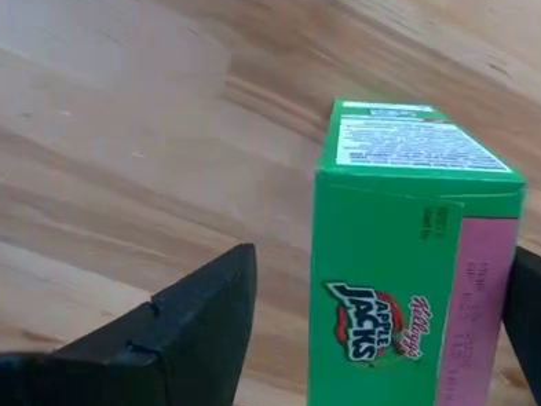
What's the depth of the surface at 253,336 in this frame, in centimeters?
24.1 cm
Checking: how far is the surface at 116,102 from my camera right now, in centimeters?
20.6 cm
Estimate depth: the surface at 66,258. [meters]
0.233 m
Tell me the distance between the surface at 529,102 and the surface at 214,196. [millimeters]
153 mm
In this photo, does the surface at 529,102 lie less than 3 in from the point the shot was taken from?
No
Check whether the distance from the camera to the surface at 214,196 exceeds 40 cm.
No
